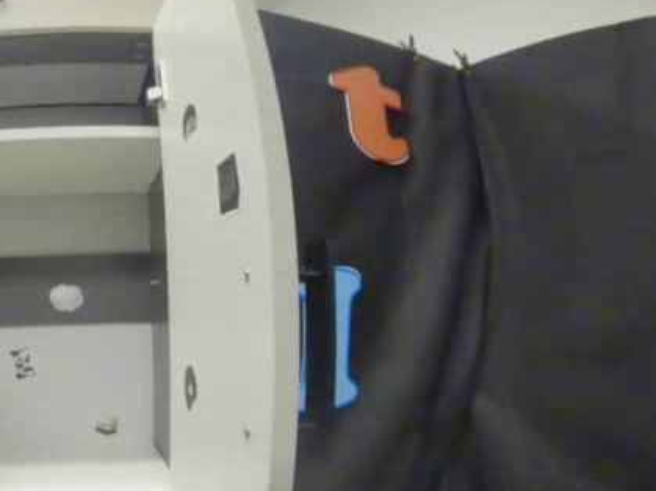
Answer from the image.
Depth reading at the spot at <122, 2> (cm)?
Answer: 53.5 cm.
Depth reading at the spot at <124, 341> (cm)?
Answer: 69.1 cm.
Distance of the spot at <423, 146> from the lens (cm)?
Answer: 118.5 cm.
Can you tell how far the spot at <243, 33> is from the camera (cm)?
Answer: 28.9 cm.
